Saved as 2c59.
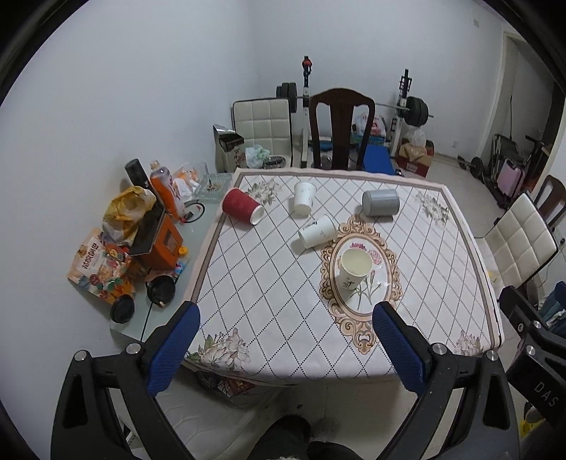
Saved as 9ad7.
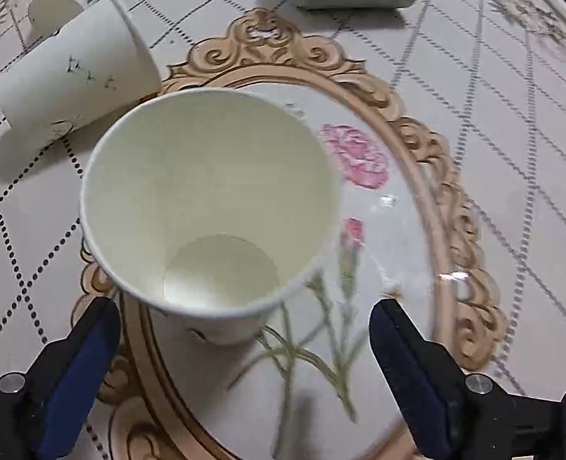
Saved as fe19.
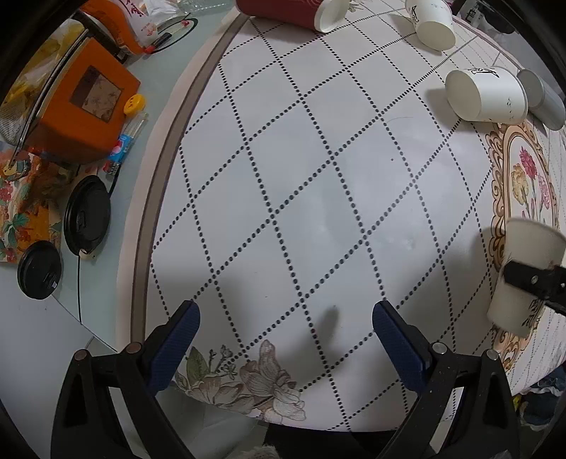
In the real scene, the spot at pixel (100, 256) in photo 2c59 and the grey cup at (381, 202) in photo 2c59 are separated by 28.3 inches, point to point.
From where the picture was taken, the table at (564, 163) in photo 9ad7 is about 7.5 inches away.
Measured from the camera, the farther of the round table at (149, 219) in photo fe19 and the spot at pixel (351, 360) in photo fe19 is the round table at (149, 219) in photo fe19.
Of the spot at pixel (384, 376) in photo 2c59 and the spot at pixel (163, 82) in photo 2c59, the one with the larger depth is the spot at pixel (163, 82) in photo 2c59.
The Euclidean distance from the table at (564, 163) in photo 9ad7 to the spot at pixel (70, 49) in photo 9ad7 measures 10.8 inches.
